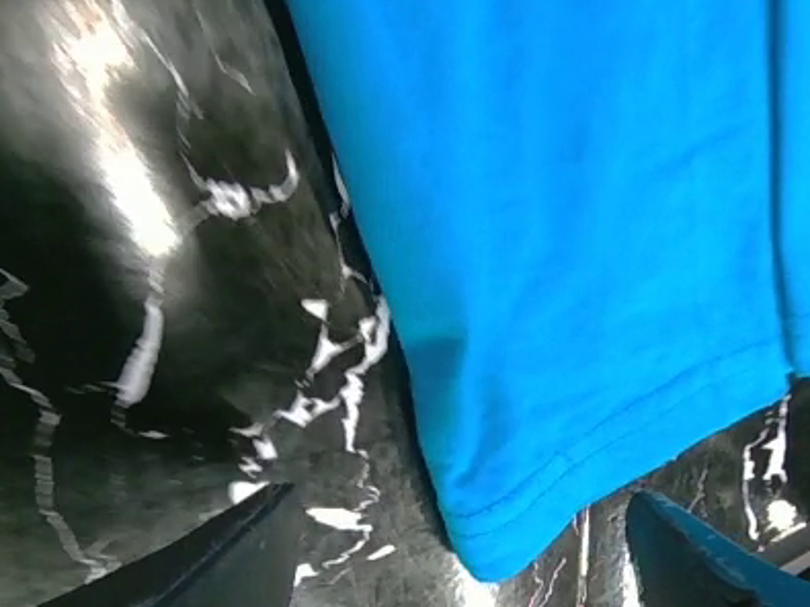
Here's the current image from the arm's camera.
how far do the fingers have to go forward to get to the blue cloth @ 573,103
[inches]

Around 2.5 in forward.

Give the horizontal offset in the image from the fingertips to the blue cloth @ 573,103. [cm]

Just about 2.1 cm to the right.

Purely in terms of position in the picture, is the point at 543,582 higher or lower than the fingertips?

In the picture, the point at 543,582 appears lower than the fingertips.

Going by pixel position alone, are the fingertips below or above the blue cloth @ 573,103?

The fingertips appear below the blue cloth @ 573,103 in the 2D image.

